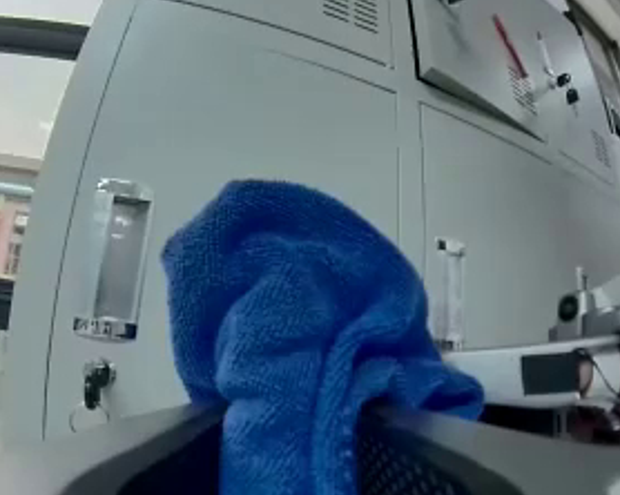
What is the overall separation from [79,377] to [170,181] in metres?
0.147

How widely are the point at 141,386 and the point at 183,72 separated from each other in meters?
0.237

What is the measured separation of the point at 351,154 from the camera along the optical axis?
28.9cm

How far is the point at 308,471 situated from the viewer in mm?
84

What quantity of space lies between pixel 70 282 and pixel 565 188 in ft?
2.009

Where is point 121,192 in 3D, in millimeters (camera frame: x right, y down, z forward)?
(-128, -37, 206)

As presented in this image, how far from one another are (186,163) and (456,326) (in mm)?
283

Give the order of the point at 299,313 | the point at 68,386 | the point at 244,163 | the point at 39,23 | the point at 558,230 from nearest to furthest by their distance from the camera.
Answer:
the point at 299,313, the point at 68,386, the point at 244,163, the point at 558,230, the point at 39,23

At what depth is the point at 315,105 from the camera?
28.1 centimetres

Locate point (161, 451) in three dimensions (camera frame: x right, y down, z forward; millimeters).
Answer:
(-33, 48, 67)

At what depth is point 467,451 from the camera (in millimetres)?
68

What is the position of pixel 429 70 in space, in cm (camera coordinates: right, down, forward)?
(13.2, -18.9, 33.0)

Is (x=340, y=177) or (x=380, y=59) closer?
(x=340, y=177)

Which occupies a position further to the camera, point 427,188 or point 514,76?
point 514,76

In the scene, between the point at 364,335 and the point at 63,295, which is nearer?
the point at 364,335

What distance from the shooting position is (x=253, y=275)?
0.302 feet

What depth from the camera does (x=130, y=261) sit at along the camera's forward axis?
20.5 centimetres

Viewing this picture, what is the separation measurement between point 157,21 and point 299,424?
305 mm

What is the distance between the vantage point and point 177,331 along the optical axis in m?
0.092

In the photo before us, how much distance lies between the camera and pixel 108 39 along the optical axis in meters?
0.212

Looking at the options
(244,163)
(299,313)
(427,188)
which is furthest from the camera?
(427,188)

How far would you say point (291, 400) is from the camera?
0.084 m

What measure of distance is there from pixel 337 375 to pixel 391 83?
319mm
